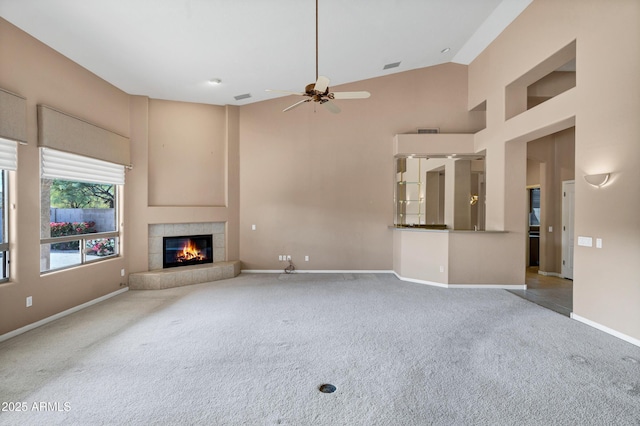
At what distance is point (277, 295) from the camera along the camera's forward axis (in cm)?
535

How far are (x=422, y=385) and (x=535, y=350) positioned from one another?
4.90ft

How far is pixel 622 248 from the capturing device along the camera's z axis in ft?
11.7

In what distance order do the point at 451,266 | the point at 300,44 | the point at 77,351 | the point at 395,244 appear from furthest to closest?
the point at 395,244 > the point at 451,266 > the point at 300,44 > the point at 77,351

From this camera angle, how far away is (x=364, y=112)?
7.09 m

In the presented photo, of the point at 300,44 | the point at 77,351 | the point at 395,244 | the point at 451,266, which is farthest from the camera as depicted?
the point at 395,244

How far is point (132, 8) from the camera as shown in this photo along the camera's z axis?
11.8 feet

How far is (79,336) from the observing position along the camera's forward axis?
363cm

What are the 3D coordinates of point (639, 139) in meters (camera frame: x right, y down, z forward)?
(3.36, -0.77, 3.41)

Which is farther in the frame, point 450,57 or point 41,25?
point 450,57

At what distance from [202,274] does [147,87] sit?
3.50 meters

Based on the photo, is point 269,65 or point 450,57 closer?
point 269,65

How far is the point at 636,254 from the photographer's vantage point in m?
3.43

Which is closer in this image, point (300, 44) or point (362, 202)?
point (300, 44)

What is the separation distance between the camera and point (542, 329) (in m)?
3.84

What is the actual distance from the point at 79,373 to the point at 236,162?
493 centimetres

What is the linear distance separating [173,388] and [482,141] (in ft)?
21.4

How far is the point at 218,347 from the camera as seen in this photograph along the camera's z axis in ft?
10.8

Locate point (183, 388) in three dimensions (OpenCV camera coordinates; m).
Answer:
(-1.06, 1.37, 2.53)

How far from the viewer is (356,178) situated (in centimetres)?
711

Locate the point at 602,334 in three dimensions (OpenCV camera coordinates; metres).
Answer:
(3.20, 1.38, 3.67)

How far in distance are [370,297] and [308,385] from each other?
9.21 ft

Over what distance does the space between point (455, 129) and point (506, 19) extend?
6.99 feet
